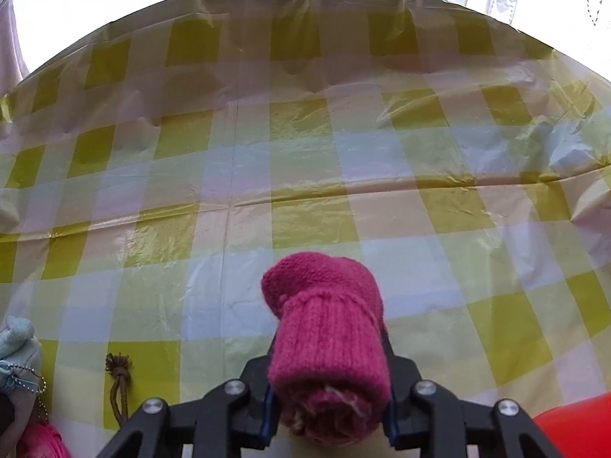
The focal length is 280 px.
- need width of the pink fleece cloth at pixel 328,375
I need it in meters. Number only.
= 0.033
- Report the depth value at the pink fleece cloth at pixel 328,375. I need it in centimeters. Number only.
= 7.0
